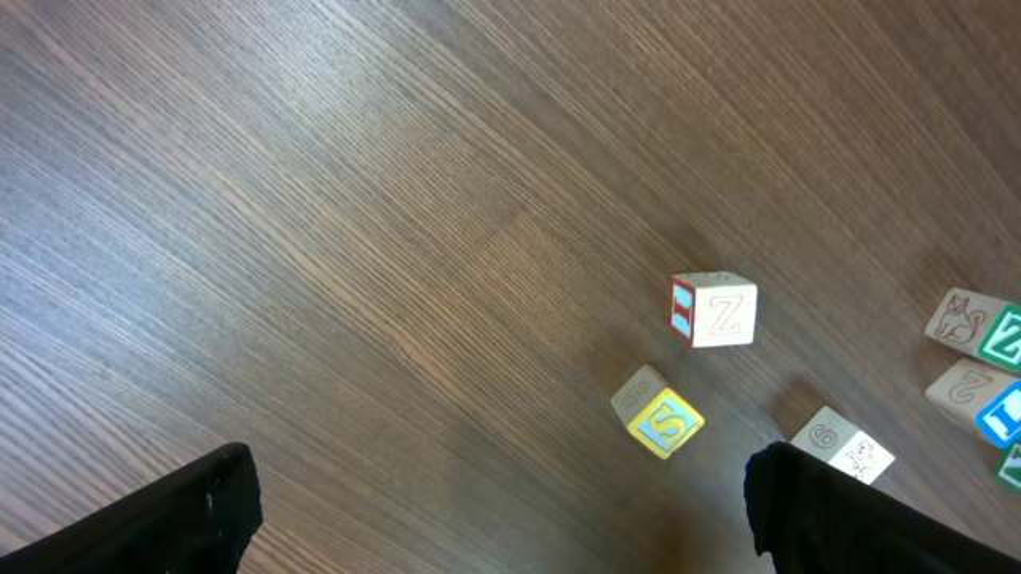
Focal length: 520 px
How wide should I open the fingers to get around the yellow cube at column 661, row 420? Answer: It measures about 4.0 cm.
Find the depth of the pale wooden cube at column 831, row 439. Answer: Its depth is about 27.5 cm.
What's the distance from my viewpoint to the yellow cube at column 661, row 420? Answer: Its depth is about 25.4 cm.
